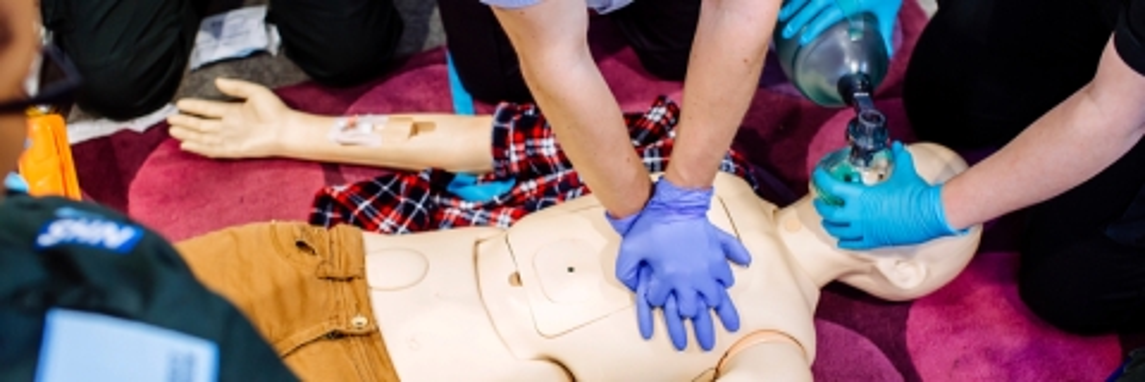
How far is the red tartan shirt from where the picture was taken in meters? 2.29 metres.
